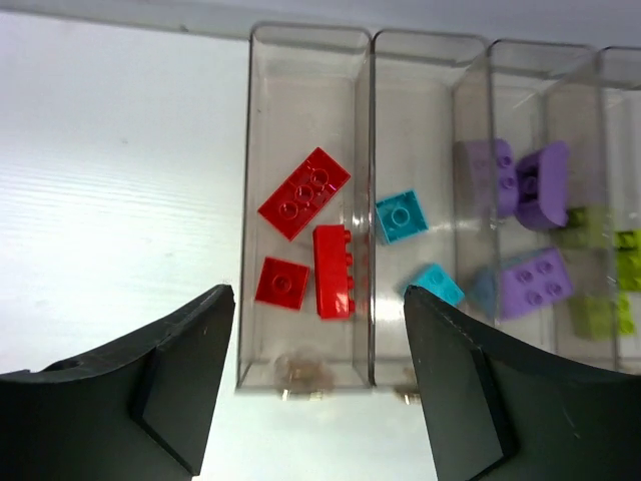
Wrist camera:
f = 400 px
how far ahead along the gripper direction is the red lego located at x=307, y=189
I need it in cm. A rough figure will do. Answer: 12 cm.
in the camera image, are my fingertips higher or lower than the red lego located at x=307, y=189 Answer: Lower.
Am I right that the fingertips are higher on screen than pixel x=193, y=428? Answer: Yes.
